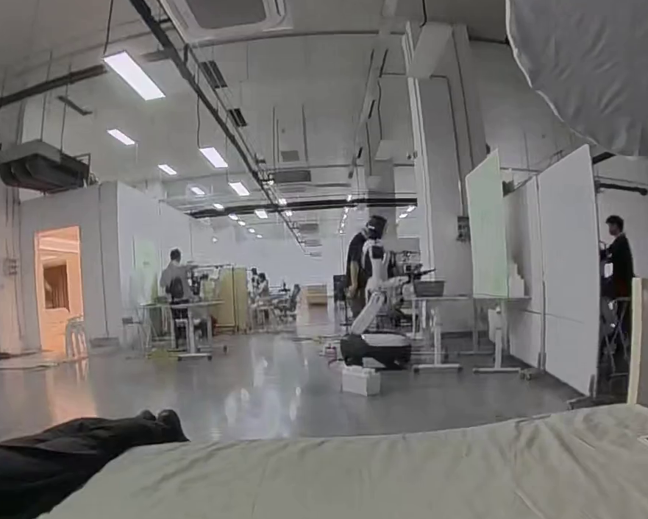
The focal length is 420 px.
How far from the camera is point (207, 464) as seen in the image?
2.751ft

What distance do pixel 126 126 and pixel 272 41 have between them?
3128mm

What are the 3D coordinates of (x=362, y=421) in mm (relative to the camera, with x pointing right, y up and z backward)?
(256, -1039, -2563)

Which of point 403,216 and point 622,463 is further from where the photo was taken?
point 403,216

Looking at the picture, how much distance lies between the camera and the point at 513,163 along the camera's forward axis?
21.511ft

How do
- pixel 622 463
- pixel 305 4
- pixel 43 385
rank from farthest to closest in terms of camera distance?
pixel 305 4
pixel 43 385
pixel 622 463

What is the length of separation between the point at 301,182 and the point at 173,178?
245.7cm

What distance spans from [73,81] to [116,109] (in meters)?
2.513

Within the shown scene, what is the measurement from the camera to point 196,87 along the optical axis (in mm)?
5170

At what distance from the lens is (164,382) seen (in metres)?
4.049

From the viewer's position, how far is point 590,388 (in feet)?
8.036

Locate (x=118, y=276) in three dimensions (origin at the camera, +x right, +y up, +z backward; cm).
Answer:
(-343.8, -17.6, -650.4)

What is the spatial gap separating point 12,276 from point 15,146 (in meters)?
2.344

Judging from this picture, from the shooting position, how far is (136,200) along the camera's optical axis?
23.613 ft

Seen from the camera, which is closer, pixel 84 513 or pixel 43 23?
pixel 84 513

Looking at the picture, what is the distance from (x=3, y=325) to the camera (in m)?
5.749

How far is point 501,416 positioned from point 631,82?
2.130m

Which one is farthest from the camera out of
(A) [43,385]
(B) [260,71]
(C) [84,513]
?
(B) [260,71]

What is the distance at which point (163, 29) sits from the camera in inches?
160.85

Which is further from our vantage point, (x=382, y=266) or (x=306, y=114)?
(x=306, y=114)

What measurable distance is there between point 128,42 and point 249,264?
431.4 centimetres

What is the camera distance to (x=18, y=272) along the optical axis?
6353 mm

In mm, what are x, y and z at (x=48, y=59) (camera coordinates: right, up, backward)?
(-3910, 3161, -4948)
